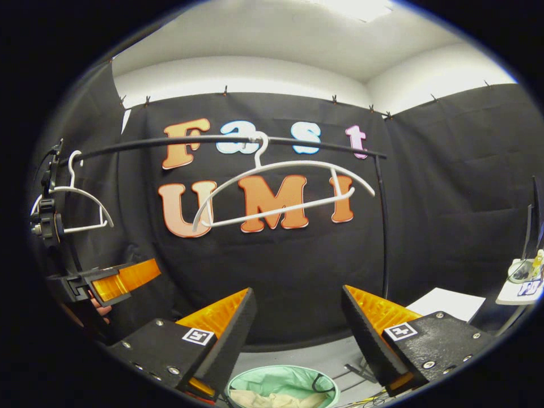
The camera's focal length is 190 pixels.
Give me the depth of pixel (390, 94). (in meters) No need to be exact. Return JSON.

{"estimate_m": 1.64}

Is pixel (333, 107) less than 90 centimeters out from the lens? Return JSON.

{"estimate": false}

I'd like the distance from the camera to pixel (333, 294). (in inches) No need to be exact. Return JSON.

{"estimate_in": 40}

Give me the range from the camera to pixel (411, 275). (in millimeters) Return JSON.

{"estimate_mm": 1042}

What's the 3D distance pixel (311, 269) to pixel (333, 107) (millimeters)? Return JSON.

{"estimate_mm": 1320}

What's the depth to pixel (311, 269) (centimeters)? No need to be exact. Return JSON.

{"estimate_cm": 100}

